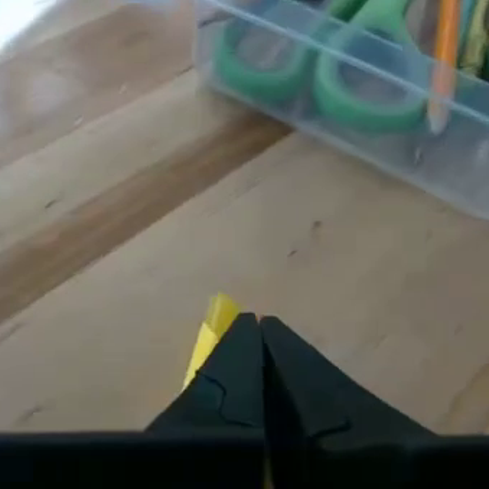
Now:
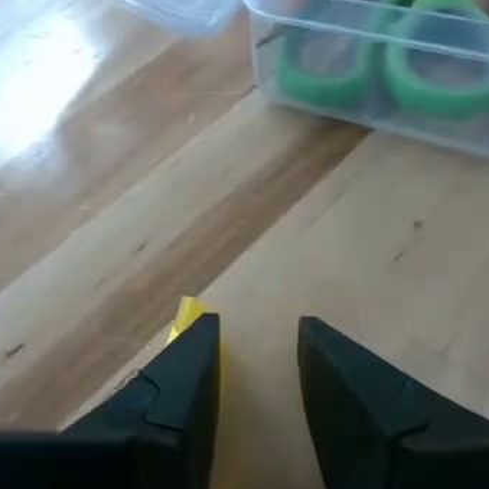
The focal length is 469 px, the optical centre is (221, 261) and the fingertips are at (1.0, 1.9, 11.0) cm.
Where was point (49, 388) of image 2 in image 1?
out of view
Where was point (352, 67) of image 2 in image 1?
[286, 67]
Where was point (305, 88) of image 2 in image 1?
[239, 78]
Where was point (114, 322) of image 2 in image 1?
[8, 274]
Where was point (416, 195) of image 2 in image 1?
[323, 197]
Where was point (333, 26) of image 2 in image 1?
[274, 25]
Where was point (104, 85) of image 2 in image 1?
[48, 32]
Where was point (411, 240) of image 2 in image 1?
[310, 238]
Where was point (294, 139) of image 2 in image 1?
[221, 124]
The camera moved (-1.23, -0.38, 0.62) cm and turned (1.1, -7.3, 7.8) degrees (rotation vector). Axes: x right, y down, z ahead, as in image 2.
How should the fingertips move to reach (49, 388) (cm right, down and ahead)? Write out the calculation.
Same point in image 1: out of view, so can't triangulate
Estimated depth ≈ 11.4 cm
Right of the camera = (x − centre x) × depth / focal length = (49 − 221) × 11.4 / 469 = -4.2 cm
Down from the camera = (y − centre y) × depth / focal length = (388 − 261) × 11.4 / 469 = 3.1 cm
From the fingertips = (right, down, depth) − fingertips = (-4.2, 3.1, 11.4) − (1.0, 1.9, 11.0) = (-5.2, 1.2, 0.4) cm
Is that point where the fingertips would close? no
